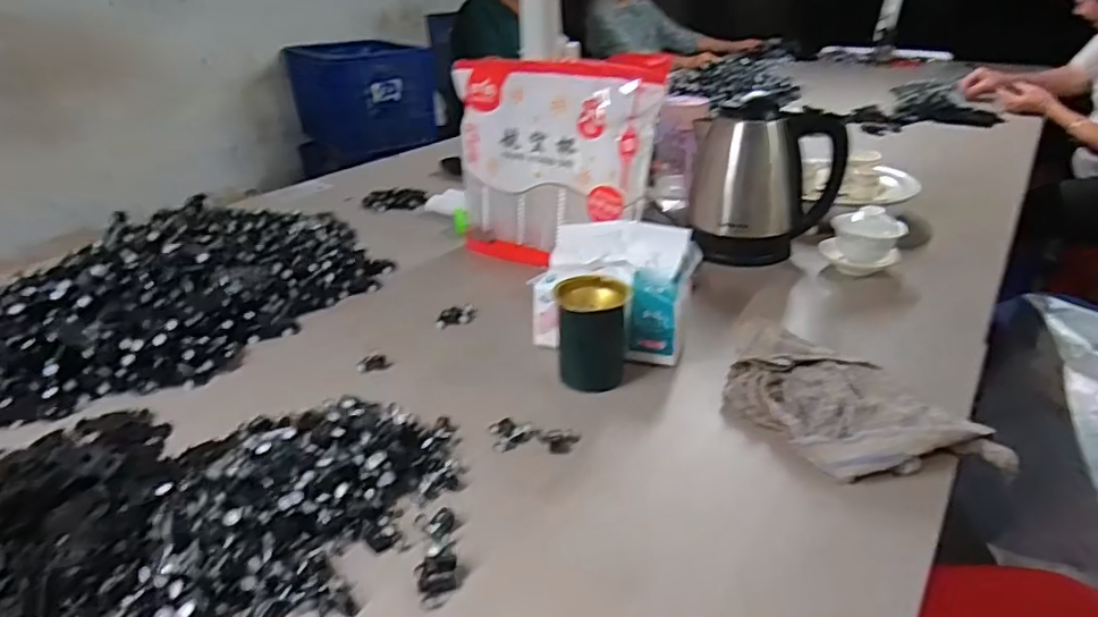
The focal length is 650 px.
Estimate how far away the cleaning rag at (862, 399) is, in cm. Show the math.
Endpoints: (745, 326), (1012, 473)
Actual size: about 27.6 cm
Apparent size = sqrt((1012 - 745)^2 + (473 - 326)^2) = 305 px
Distance = focal length * actual size / apparent size = 650 * 27.6 / 305 = 58.8 cm
